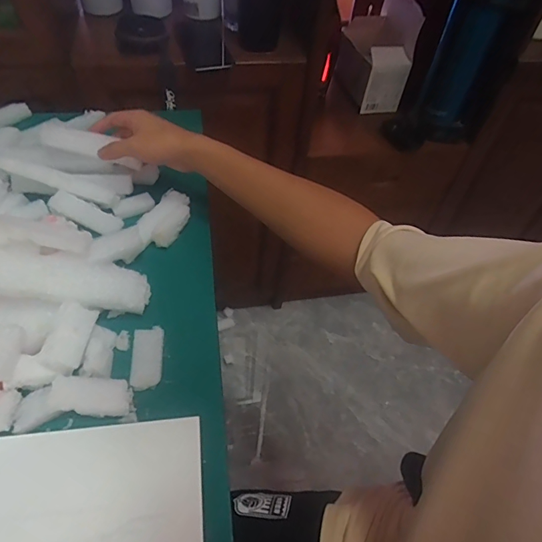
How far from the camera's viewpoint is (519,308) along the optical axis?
0.300 m

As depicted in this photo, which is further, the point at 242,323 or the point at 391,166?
the point at 242,323

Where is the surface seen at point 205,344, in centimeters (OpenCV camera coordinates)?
(-7.1, 8.0, 46.2)

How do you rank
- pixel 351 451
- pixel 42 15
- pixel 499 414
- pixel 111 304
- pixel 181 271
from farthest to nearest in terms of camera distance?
pixel 351 451 → pixel 42 15 → pixel 181 271 → pixel 111 304 → pixel 499 414

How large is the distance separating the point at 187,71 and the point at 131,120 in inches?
10.69

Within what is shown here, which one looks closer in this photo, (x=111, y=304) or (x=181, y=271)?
(x=111, y=304)

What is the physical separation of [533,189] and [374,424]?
778 millimetres

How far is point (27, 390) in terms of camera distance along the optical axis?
39.3 cm

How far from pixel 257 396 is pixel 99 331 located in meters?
0.834

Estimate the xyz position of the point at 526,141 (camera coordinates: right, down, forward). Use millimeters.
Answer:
(614, -311, 1027)

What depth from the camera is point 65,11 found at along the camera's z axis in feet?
2.279

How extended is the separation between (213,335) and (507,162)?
969 mm

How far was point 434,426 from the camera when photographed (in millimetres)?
1137

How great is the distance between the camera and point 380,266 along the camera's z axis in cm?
38.6

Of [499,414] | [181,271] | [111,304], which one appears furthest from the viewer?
[181,271]

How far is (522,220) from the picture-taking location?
1.276 m

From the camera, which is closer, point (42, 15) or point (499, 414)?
point (499, 414)

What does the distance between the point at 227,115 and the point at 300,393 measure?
0.787 metres

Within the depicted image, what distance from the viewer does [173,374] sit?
1.413 ft

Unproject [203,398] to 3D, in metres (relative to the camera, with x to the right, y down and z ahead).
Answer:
(-0.067, 0.125, 0.415)

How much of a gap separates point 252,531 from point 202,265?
0.346 meters

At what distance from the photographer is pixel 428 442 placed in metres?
1.123

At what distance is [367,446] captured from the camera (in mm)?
1133
